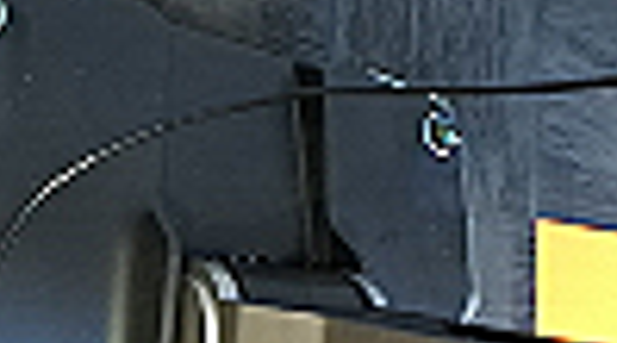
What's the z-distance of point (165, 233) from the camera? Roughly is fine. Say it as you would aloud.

forty-four centimetres

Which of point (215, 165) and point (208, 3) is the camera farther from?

point (208, 3)

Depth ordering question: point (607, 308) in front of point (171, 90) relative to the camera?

no

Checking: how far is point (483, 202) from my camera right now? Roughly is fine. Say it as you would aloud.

one hundred twenty-two centimetres

